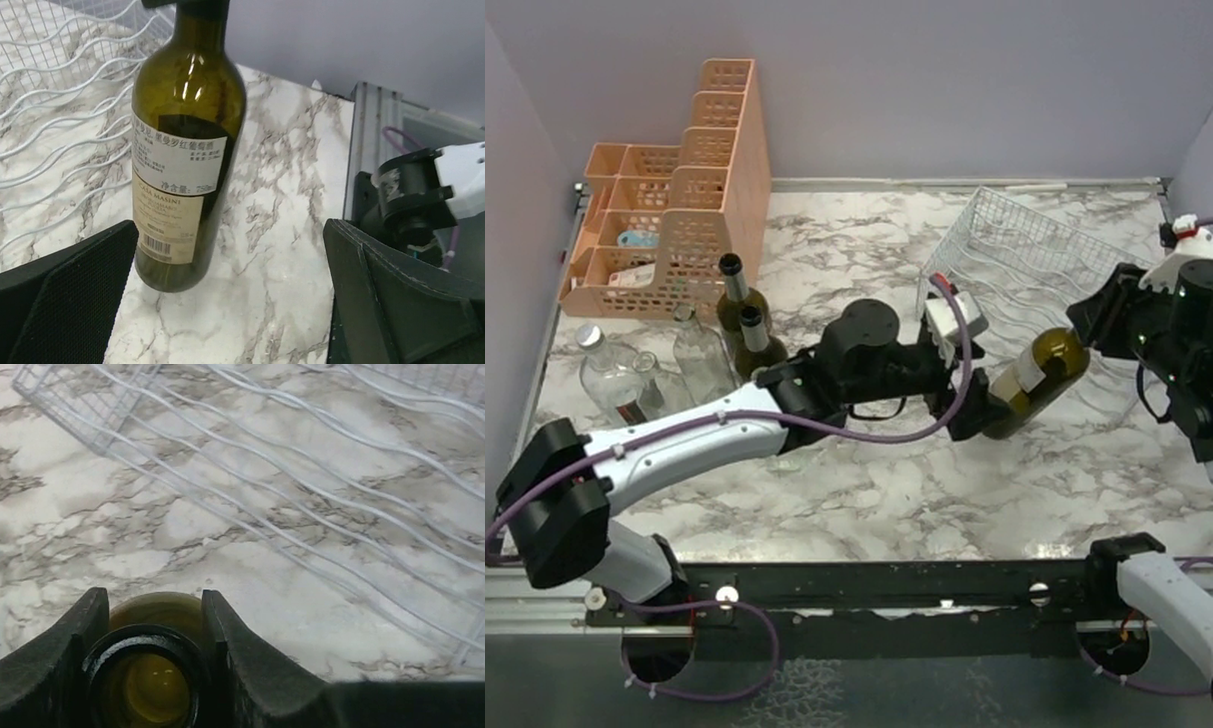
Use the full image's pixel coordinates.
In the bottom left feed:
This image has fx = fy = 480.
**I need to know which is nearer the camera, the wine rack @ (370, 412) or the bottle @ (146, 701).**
The bottle.

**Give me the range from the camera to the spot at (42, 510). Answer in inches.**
Approximately 18.9 inches.

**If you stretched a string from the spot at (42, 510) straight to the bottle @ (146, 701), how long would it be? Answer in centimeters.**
Approximately 42.0 centimeters.

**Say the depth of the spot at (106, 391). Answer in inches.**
Approximately 19.5 inches.

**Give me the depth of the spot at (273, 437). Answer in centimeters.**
Approximately 45.2 centimeters.

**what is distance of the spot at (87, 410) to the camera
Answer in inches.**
Approximately 19.5 inches.

